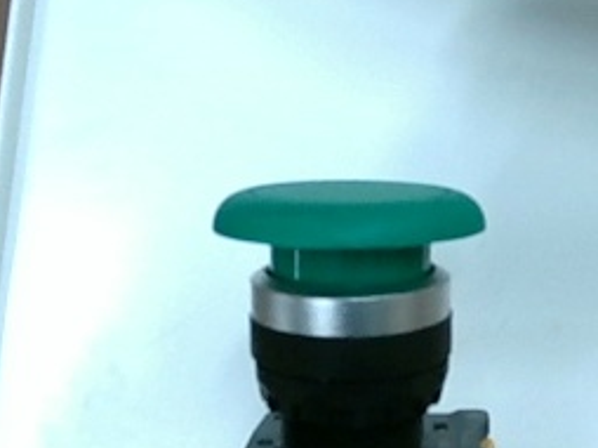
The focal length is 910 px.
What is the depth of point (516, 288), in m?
0.224
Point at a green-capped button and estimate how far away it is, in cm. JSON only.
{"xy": [347, 236], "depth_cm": 12.3}
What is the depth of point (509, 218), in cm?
22.1
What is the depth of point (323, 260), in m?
0.127
